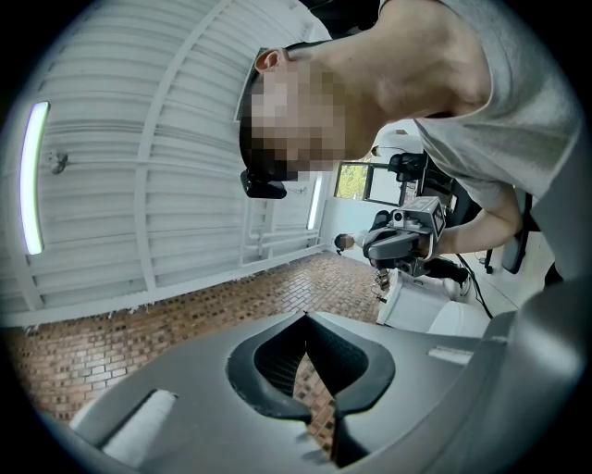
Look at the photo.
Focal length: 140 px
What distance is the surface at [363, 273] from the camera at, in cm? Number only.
238.0
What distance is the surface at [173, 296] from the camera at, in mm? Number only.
1103
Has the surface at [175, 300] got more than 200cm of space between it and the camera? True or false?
false
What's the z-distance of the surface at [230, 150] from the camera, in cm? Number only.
157.0
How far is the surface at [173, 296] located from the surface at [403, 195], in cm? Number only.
380.4
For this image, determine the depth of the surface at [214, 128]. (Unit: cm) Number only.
131.1
